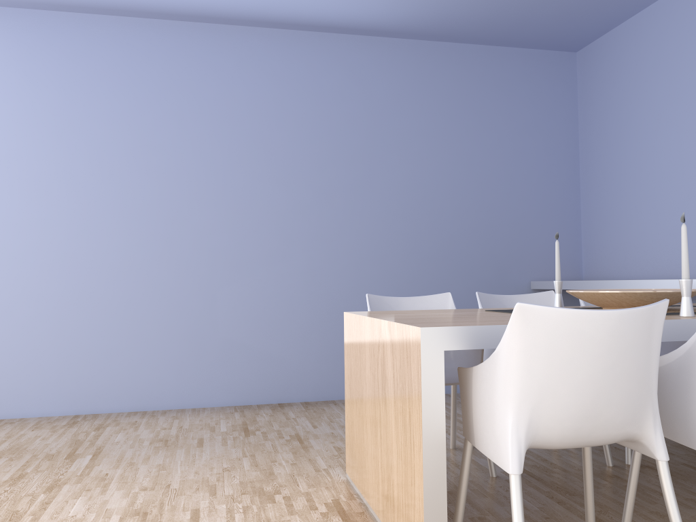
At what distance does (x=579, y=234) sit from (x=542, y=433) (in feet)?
12.0

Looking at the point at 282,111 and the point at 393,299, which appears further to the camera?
the point at 282,111

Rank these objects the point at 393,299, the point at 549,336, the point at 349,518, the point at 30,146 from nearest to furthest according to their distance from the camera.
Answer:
the point at 549,336 < the point at 349,518 < the point at 393,299 < the point at 30,146

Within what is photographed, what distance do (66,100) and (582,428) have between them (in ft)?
12.6

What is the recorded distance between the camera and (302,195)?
4364 millimetres

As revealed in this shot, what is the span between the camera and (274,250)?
4.30 m

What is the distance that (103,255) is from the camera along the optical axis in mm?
4051

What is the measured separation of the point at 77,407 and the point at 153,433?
2.85ft

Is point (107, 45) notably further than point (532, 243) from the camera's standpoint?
No

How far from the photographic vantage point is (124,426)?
11.9 ft

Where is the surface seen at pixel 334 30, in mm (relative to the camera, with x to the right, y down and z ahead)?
(-102, -1689, 4425)

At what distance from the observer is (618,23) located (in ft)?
14.3

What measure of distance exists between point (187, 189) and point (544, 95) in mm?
2890

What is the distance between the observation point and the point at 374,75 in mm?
4521

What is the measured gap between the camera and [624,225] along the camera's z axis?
4.35 m

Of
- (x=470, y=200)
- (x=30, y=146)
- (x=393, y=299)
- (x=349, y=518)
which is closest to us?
(x=349, y=518)

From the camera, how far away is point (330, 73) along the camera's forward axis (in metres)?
4.45

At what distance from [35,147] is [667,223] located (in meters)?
4.19

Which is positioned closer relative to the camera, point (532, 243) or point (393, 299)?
point (393, 299)

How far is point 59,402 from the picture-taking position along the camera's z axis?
396 centimetres

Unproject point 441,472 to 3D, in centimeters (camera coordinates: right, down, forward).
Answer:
(26, 59, 168)

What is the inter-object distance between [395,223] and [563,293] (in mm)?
1485

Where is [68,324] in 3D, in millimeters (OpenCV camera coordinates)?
(-1846, 420, 3987)
